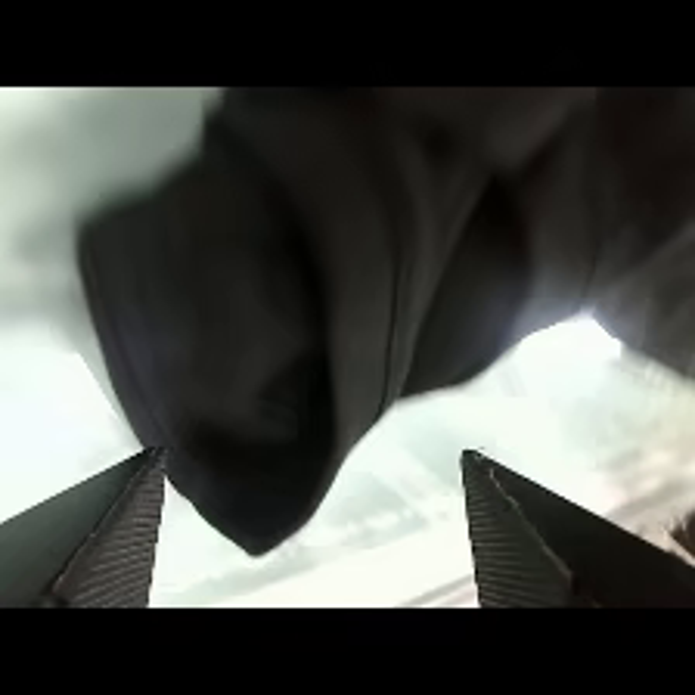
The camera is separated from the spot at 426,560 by 14.6 in.
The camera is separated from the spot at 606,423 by 17.2 in.
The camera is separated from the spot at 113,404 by 7.9 in.
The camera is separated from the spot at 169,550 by 9.6 in.
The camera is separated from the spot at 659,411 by 19.0 in.
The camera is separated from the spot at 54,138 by 6.2 in.
